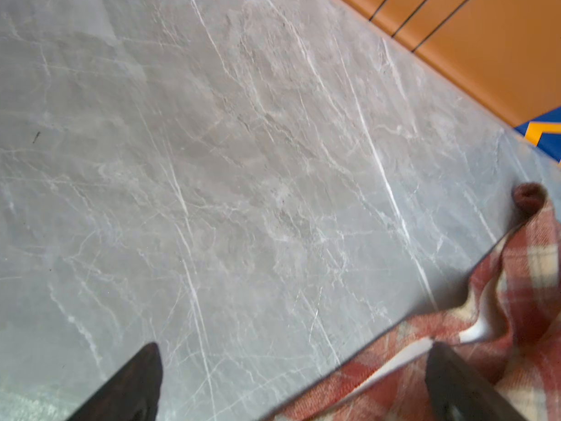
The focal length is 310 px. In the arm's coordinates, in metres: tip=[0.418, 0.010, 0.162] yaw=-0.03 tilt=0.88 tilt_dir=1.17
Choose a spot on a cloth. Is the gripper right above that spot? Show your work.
Cloth: at (546, 363)
Spot straight below the gripper: (211, 328)
Error right in the image: about 0.267 m
Error up in the image: about -0.030 m
Image right, in the arm's axes = (cos(yaw), sin(yaw)) = (cos(-0.03), sin(-0.03)) = (1.000, -0.030)
Image up, in the arm's axes = (-sin(yaw), cos(yaw)) = (0.030, 1.000)
Move = error right * image right + error up * image up = 0.267 * (1.000, -0.030) + (-0.030) * (0.030, 1.000) = (0.266, -0.038) m
Target = tip + move = (0.418, 0.010) + (0.266, -0.038) = (0.684, -0.028) m
Distance to move = sqrt(0.266^2 + (-0.038)^2) = 0.269 m
Lined up (within 0.02 m)? 0.269 >= 0.02, so no
